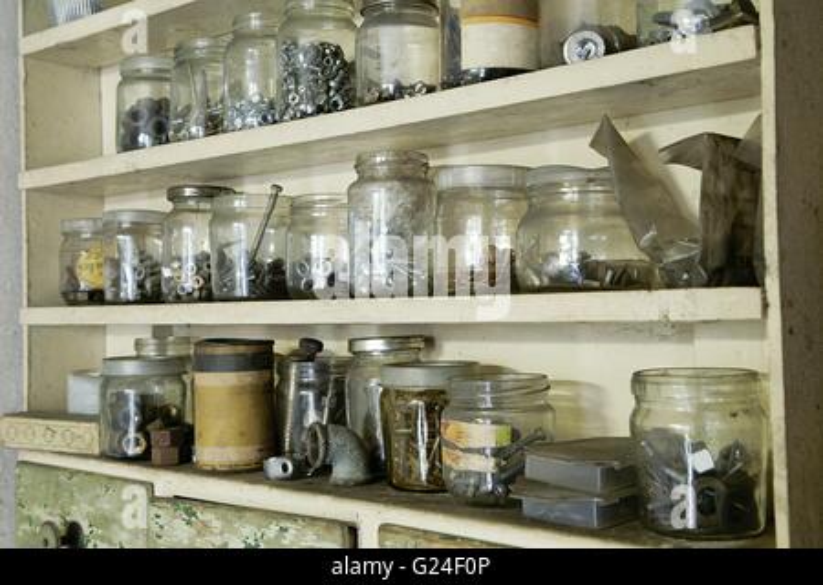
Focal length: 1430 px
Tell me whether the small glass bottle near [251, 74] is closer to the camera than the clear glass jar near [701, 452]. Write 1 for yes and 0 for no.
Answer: 0
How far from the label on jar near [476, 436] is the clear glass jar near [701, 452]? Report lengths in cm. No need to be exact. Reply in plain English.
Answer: The estimated distance from the label on jar near [476, 436] to the clear glass jar near [701, 452] is 20cm.
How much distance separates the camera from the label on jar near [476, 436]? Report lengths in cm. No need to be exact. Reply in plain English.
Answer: The estimated depth of the label on jar near [476, 436] from the camera is 123cm.
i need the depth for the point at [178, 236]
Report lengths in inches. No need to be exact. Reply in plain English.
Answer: Looking through the camera, the point at [178, 236] is about 60in away.
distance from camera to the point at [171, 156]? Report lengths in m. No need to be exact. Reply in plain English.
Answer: From the lens, the point at [171, 156] is about 1.49m away.
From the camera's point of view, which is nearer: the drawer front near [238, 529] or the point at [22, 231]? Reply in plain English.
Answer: Out of the drawer front near [238, 529] and the point at [22, 231], closest to the camera is the drawer front near [238, 529].
